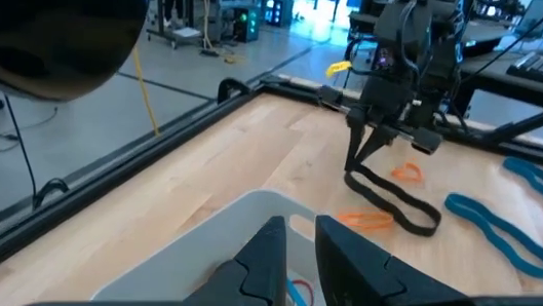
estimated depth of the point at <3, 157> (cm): 187
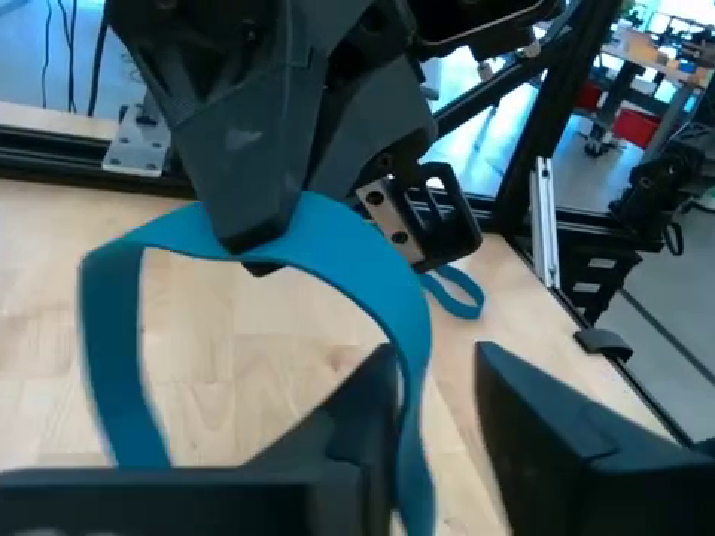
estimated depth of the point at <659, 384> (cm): 180
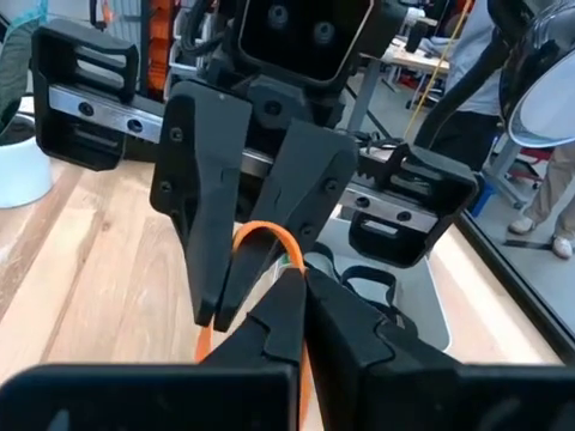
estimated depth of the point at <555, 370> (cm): 4
